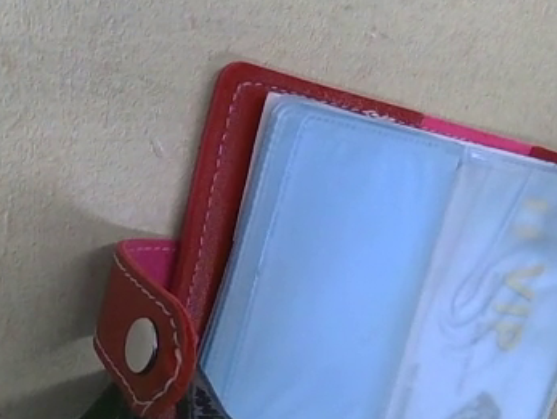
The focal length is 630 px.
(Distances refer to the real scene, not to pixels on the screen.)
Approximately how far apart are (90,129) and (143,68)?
1.7 cm

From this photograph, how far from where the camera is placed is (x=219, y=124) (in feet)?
0.455

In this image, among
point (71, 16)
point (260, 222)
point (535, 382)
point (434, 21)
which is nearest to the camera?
point (71, 16)

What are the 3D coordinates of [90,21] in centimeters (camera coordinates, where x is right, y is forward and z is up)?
(-3.7, 12.2, 3.7)

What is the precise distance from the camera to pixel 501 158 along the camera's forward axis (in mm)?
180

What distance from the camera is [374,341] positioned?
17.1 centimetres

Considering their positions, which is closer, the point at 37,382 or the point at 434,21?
the point at 37,382

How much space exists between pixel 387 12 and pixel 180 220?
71mm

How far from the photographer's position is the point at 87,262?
0.132 meters

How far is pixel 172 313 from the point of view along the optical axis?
109 millimetres

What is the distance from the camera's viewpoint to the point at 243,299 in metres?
0.147

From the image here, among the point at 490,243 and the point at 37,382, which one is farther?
the point at 490,243

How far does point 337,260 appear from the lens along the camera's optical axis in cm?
15.7

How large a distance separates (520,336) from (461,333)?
0.024 meters

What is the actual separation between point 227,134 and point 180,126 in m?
0.010

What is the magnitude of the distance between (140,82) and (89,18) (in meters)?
0.016

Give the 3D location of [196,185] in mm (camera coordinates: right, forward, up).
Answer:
(-18, 139, 5)

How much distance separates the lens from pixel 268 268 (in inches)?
5.80

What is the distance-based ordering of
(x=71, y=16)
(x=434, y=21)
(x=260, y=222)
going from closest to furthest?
1. (x=71, y=16)
2. (x=260, y=222)
3. (x=434, y=21)

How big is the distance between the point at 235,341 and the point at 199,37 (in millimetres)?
70

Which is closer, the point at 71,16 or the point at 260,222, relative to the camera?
the point at 71,16

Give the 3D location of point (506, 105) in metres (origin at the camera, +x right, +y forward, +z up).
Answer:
(0.063, 0.188, 0.029)

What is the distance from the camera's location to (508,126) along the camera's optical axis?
0.626ft
